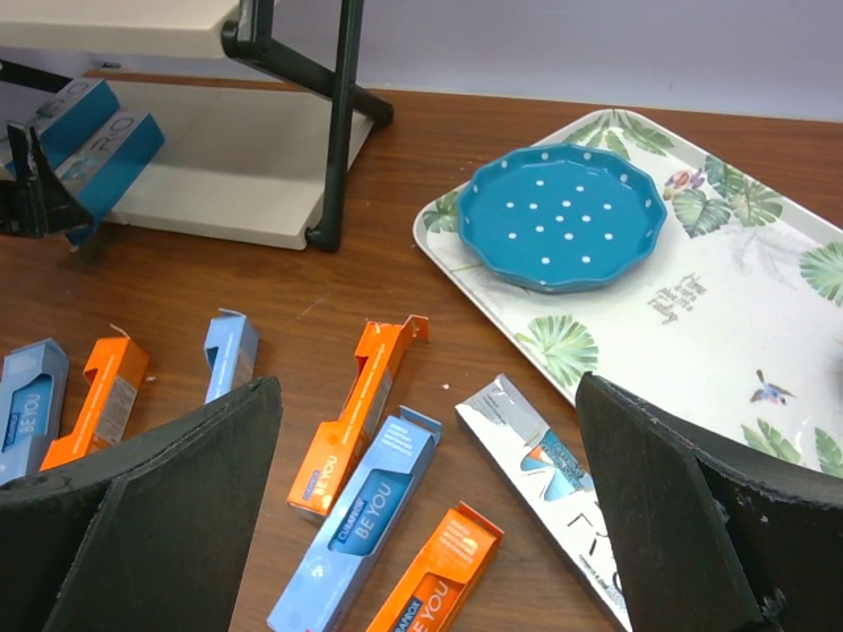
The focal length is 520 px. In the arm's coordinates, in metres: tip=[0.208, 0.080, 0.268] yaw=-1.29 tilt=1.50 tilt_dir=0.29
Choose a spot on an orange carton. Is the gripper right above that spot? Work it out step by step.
Orange carton: pixel (426, 602)
Spot straight below the gripper: (472, 554)
Offset right in the image ~ -0.031 m
Offset up in the image ~ -0.027 m
Image right, in the arm's axes = (cos(yaw), sin(yaw)) = (cos(-1.29), sin(-1.29)) = (0.277, -0.961)
Image up, in the arm's axes = (-sin(yaw), cos(yaw)) = (0.961, 0.277)
Move = offset right * image right + offset up * image up = -0.031 * (0.277, -0.961) + (-0.027) * (0.961, 0.277) = (-0.035, 0.022) m
Goal = tip + move = (0.208, 0.080) + (-0.035, 0.022) = (0.173, 0.102) m
Length of the move = sqrt((-0.035)**2 + 0.022**2) = 0.041 m
Lined up (within 0.02 m)? 0.041 >= 0.02, so no
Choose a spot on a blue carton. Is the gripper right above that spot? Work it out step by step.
Blue carton: pixel (323, 589)
Spot straight below the gripper: (472, 554)
Offset right in the image ~ -0.096 m
Offset up in the image ~ -0.018 m
Image right, in the arm's axes = (cos(yaw), sin(yaw)) = (cos(-1.29), sin(-1.29)) = (0.277, -0.961)
Image up, in the arm's axes = (-sin(yaw), cos(yaw)) = (0.961, 0.277)
Move = offset right * image right + offset up * image up = -0.096 * (0.277, -0.961) + (-0.018) * (0.961, 0.277) = (-0.044, 0.087) m
Goal = tip + move = (0.208, 0.080) + (-0.044, 0.087) = (0.164, 0.167) m
Length of the move = sqrt((-0.044)**2 + 0.087**2) = 0.097 m
Lined up (within 0.02 m)? 0.097 >= 0.02, so no
